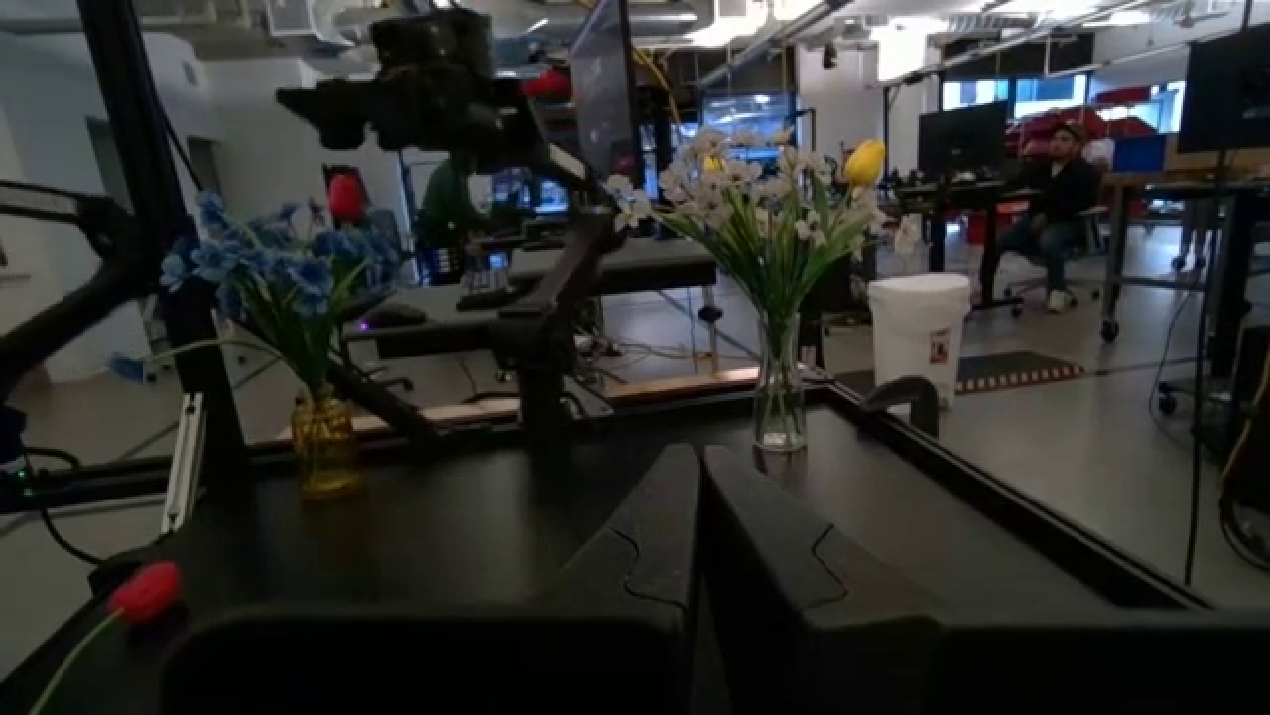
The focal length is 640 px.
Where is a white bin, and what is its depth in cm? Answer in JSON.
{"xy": [919, 328], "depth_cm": 282.0}
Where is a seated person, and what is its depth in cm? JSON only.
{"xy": [1052, 189], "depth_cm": 440.1}
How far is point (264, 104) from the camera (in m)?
5.129
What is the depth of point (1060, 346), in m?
3.717
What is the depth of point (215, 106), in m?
5.075
